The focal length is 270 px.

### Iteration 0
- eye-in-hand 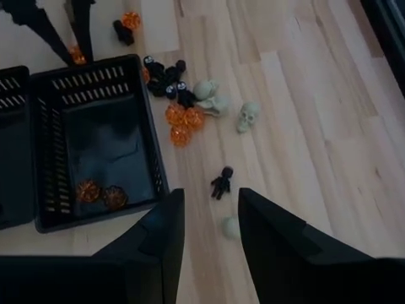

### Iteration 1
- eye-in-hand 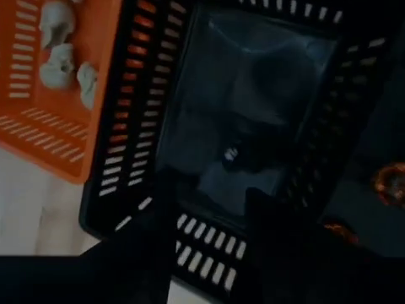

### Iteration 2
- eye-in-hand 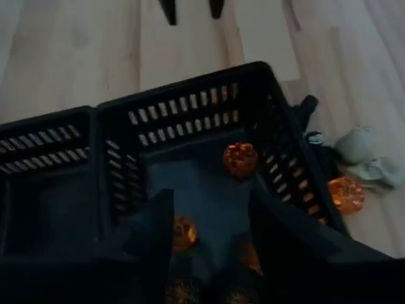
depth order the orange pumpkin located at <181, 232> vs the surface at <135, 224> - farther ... the orange pumpkin located at <181, 232>
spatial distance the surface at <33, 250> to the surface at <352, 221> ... 21.6 cm
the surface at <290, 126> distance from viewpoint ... 15.3 cm
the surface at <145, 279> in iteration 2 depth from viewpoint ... 6.3 cm
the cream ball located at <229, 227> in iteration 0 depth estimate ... 27.4 cm
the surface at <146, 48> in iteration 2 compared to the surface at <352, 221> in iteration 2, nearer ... the surface at <352, 221> in iteration 2
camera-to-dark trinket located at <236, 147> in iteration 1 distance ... 17.3 cm
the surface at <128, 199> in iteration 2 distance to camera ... 17.4 cm
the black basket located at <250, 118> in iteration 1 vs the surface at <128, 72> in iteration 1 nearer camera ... the surface at <128, 72> in iteration 1
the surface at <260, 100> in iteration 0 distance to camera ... 32.8 cm
